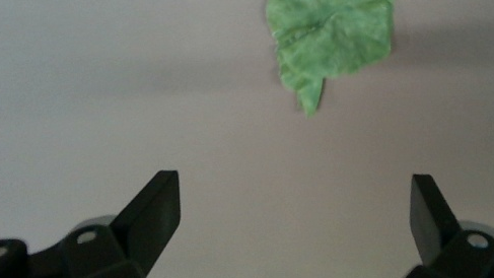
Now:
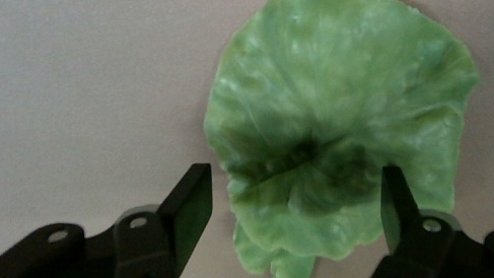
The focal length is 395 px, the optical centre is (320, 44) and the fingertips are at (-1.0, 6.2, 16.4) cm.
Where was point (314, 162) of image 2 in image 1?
[321, 26]
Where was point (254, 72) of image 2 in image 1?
out of view
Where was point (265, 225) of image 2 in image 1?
[296, 61]
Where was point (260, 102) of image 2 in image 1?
out of view
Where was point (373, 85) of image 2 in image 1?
out of view
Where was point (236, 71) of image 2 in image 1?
out of view
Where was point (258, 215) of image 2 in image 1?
[293, 55]
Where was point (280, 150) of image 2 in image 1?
[303, 21]
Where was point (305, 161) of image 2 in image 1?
[316, 26]
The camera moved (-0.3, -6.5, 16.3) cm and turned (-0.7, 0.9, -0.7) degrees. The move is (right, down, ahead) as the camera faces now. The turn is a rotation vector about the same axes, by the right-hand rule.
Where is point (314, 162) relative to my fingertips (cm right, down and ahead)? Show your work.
Same point in image 1: (321, 26)
Lens distortion: small
With the camera's turn undone = (321, 26) rotated by (0.7, -0.9, 0.7) degrees = (315, 21)
Parallax in y = 21 - 162 = -141 px
Pixels from centre = 21 - 44 = -23 px
Depth = (focal length × move down - pixels from centre × move ahead) / parallax = (395 × (-6.5) - (-23) × 16.3) / (-141) = (-2567.5 - (-374.9)) / (-141) = -2192.6 / (-141) = 15.6 cm
Right of the camera = (x - centre x) × depth / focal length = (314 - 320) × 15.6 / 395 = -0.2 cm
Down from the camera = (y - centre y) × depth / focal length = (162 - 44) × 15.6 / 395 = 4.7 cm
Offset = (right, down, depth) - fingertips = (-0.2, 4.7, 15.6) - (-1.0, 6.2, 16.4) = (0.8, -1.5, -0.8) cm
Between the fingers? maybe
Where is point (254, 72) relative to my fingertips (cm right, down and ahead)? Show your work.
Same point in image 1: out of view, so can't triangulate
Depth ≈ 15.1 cm
Right of the camera = (x - centre x) × depth / focal length = (254 - 320) × 15.1 / 395 = -2.5 cm
Down from the camera = (y - centre y) × depth / focal length = (72 - 44) × 15.1 / 395 = 1.1 cm
Offset = (right, down, depth) - fingertips = (-2.5, 1.1, 15.1) - (-1.0, 6.2, 16.4) = (-1.5, -5.1, -1.3) cm
Between the fingers? no
